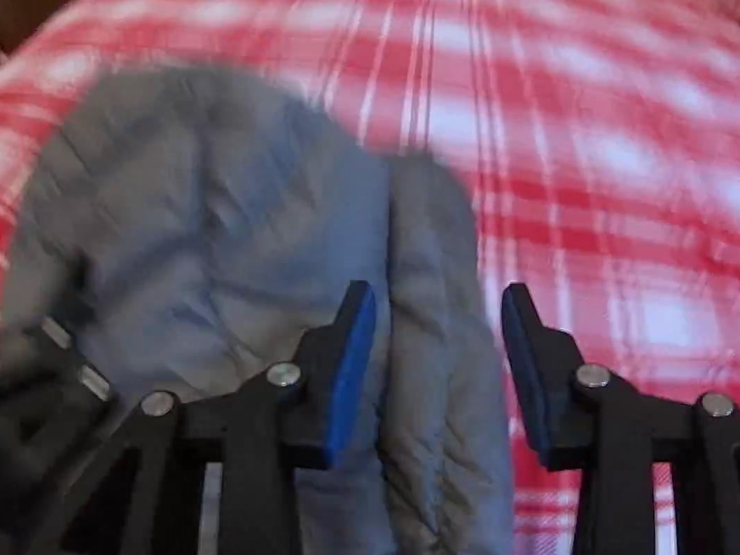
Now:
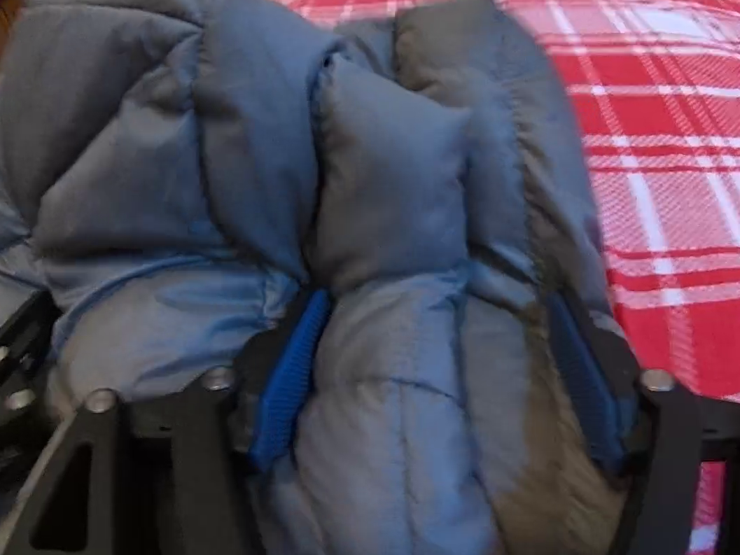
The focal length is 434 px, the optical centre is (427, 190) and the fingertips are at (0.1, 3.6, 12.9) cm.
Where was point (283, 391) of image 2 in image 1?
[349, 385]
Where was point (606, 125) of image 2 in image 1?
[552, 238]
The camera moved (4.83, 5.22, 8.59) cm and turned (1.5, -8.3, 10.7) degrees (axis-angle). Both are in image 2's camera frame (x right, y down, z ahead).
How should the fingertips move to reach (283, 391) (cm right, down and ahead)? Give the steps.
In image 1: (349, 385)
Lens distortion: too large to triangulate
Depth by eye ~ 8.1 cm
Right of the camera ~ -3.0 cm
Down from the camera ~ 4.3 cm
From the fingertips = (right, down, depth) - fingertips = (-3.0, 4.3, 8.1) - (0.1, 3.6, 12.9) = (-3.1, 0.7, -4.8) cm
Between the fingers? maybe
